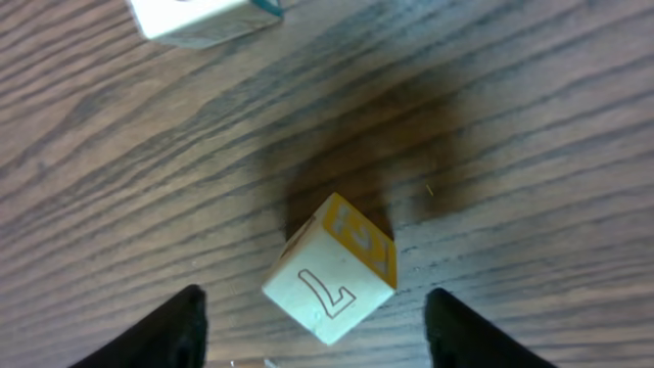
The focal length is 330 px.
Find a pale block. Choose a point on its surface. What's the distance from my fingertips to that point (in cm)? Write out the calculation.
Where the fingertips would meet: pixel (323, 304), depth: about 9.5 cm
Pale block: pixel (330, 282), depth: about 9.6 cm
Forward = object depth - fingertip depth = 9.6 - 9.5 = 0.1 cm
Right of the fingertips: about 0.2 cm
Down from the fingertips: about -0.6 cm
Straight-line distance = sqrt(forward^2 + right^2 + down^2) = sqrt(0.1^2 + 0.2^2 + (-0.6)^2) = 0.6 cm
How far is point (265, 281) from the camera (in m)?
0.102
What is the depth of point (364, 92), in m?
0.108
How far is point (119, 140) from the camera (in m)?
0.130
